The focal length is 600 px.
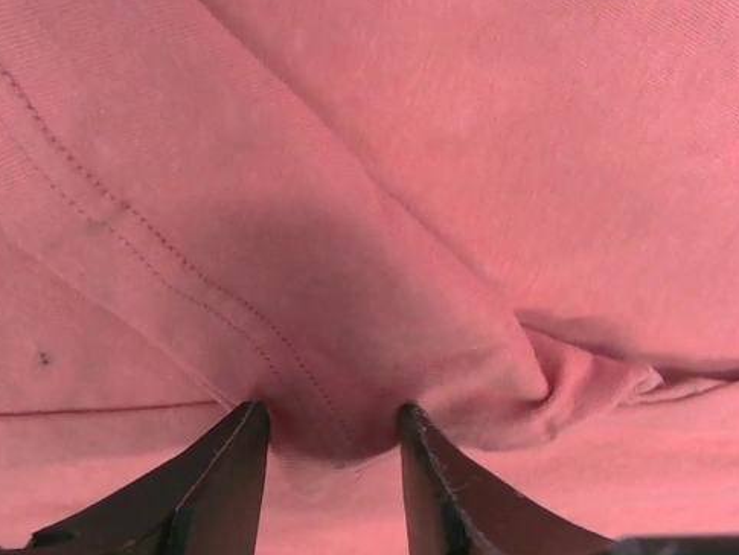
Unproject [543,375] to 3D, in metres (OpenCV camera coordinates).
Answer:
(0.044, 0.025, 0.148)

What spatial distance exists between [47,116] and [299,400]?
8.0 centimetres

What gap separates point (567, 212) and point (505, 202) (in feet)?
0.055

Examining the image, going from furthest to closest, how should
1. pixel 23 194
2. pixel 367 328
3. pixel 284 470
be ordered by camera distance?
1. pixel 284 470
2. pixel 367 328
3. pixel 23 194

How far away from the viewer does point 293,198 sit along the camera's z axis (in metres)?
0.121

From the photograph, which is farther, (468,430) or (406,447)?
(468,430)

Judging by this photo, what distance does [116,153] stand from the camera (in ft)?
0.374

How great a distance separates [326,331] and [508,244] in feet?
0.163

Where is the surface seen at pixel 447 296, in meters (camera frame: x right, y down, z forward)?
(0.017, 0.004, 0.132)

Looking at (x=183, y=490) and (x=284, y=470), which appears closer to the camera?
(x=183, y=490)

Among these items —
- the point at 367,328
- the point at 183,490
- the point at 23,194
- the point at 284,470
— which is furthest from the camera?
the point at 284,470

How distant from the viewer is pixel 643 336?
168 mm

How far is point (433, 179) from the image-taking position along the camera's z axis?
13.7 cm

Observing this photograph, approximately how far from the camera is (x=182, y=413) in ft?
0.484

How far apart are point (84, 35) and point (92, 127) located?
0.016 meters

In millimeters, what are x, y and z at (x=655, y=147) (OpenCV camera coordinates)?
(68, -31, 143)

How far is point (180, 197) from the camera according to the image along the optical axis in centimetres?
12.0

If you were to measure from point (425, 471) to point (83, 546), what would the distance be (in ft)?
0.178

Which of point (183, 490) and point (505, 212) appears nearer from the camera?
point (183, 490)

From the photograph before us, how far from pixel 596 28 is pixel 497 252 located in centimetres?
5.3

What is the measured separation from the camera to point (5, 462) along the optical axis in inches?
5.80

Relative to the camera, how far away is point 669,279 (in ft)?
0.527

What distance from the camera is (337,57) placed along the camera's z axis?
12.2 centimetres
